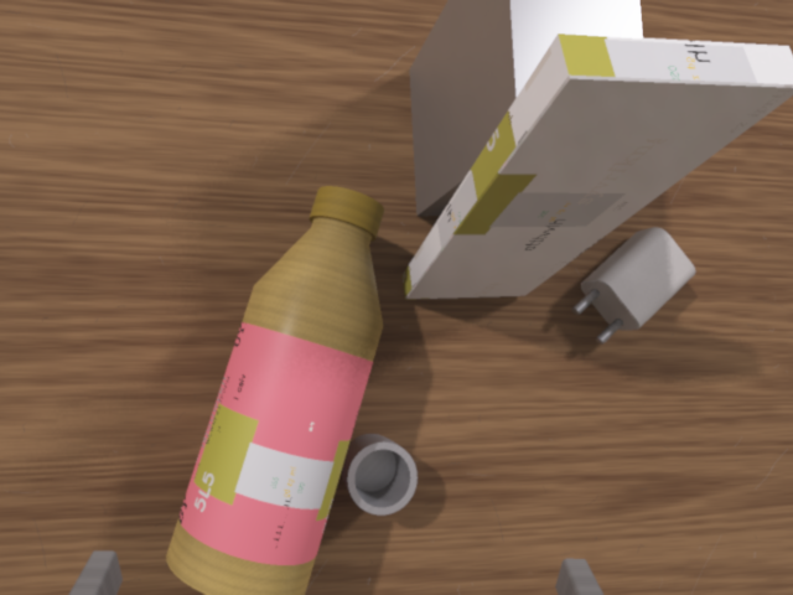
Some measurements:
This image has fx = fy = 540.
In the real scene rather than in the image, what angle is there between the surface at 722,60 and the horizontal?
approximately 15 deg

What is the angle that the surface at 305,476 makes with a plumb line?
approximately 66 deg

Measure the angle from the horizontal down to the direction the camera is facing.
approximately 75 deg

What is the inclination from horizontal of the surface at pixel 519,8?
approximately 0 deg

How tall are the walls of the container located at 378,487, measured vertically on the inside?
approximately 0.9 in

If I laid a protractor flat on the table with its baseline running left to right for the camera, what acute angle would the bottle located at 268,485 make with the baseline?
approximately 73 deg

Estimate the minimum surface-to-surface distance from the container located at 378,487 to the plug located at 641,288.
approximately 4.3 in

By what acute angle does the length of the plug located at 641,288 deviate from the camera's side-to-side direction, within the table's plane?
approximately 41 deg

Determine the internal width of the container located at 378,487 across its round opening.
approximately 0.9 in

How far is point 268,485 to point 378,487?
approximately 3.0 in

